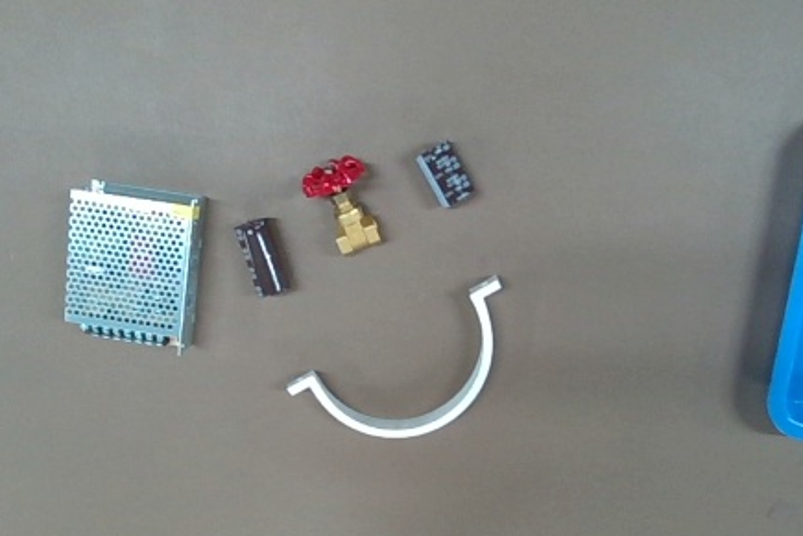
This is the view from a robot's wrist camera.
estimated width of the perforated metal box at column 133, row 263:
10.5 cm
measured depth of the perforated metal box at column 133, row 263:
57.5 cm
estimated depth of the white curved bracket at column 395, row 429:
61.5 cm
